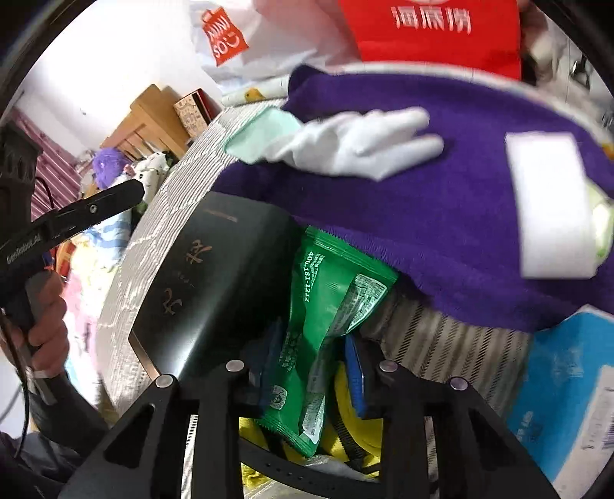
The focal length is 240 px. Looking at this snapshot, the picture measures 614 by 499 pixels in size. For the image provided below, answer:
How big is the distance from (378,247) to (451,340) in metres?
0.071

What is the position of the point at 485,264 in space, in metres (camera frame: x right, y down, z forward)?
(0.105, 0.002, 0.116)

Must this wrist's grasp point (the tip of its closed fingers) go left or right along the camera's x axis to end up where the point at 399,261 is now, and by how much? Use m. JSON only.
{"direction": "right", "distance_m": 0.040}

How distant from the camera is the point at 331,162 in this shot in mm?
169

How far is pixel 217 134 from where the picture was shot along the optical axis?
326mm

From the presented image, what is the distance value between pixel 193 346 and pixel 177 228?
20.8cm

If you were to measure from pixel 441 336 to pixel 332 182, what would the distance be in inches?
5.39

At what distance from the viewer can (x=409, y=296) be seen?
130mm

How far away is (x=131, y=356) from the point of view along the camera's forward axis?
20.5 cm

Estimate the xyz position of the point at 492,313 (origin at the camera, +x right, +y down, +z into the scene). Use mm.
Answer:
(90, 26, 91)

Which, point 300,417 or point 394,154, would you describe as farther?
point 394,154

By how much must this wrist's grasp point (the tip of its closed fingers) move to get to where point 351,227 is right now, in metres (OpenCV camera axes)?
(0.026, -0.060, 0.031)

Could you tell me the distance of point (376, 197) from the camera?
0.530ft

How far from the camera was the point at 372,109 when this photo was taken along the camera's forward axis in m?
0.200

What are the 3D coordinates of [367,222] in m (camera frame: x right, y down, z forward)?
(0.038, -0.027, 0.158)

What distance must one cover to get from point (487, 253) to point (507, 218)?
34 mm

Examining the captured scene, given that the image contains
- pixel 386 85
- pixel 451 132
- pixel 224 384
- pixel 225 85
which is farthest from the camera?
pixel 225 85

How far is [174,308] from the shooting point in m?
0.111

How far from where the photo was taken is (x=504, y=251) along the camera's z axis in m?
0.112

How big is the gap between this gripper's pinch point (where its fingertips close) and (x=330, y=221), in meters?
0.077

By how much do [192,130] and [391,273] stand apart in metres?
0.874

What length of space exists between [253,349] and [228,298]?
0.092 feet

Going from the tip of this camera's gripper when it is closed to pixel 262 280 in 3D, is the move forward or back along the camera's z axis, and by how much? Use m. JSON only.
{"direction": "back", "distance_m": 0.019}

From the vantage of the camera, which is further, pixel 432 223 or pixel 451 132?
pixel 451 132

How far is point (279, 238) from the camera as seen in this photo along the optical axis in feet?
0.370

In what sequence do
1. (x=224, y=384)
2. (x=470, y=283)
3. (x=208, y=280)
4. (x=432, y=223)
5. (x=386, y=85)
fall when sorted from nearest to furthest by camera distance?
1. (x=224, y=384)
2. (x=470, y=283)
3. (x=208, y=280)
4. (x=432, y=223)
5. (x=386, y=85)

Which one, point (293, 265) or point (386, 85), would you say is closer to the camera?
point (293, 265)
